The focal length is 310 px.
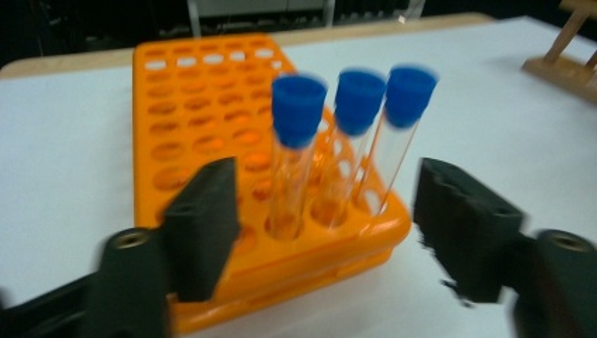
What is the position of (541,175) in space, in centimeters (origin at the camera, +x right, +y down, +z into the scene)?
(19.9, 0.5, 24.8)

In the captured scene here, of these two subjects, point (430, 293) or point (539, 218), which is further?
point (539, 218)

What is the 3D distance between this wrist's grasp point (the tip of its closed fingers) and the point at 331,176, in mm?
15

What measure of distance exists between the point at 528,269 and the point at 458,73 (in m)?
0.372

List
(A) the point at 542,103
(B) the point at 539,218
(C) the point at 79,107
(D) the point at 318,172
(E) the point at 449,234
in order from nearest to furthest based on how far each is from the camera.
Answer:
(E) the point at 449,234, (D) the point at 318,172, (B) the point at 539,218, (C) the point at 79,107, (A) the point at 542,103

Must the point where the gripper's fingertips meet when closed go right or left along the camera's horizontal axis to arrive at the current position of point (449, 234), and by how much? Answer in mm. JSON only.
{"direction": "right", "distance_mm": 30}

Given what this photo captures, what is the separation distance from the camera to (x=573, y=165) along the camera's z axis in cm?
26.0

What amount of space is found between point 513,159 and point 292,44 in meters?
0.329

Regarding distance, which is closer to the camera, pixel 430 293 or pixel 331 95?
pixel 430 293

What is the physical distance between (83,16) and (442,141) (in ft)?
6.394

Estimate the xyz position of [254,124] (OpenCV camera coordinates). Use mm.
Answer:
(-28, -29, 196)

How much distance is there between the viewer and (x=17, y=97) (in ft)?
0.930

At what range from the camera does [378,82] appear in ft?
0.333

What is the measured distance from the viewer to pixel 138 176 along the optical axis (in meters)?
0.157

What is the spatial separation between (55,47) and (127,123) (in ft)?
4.262

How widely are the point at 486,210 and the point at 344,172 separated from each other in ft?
0.197

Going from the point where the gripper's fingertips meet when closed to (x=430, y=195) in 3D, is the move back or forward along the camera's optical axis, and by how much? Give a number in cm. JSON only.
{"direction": "back", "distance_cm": 2.4}

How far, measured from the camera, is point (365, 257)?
0.478 feet

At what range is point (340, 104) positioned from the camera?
10.2 centimetres

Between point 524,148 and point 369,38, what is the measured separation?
0.847 feet

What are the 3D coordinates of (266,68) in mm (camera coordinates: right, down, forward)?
(-26, -83, 251)

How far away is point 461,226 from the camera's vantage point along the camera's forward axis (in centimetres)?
7.5

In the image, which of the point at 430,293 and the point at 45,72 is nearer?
the point at 430,293

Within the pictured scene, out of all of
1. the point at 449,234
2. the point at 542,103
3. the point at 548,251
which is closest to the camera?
the point at 548,251

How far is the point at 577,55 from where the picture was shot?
0.439m

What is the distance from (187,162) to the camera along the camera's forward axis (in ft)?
0.545

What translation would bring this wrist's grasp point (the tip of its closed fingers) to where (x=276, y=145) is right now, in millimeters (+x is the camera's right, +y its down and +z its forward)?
(-17, -15, -15)
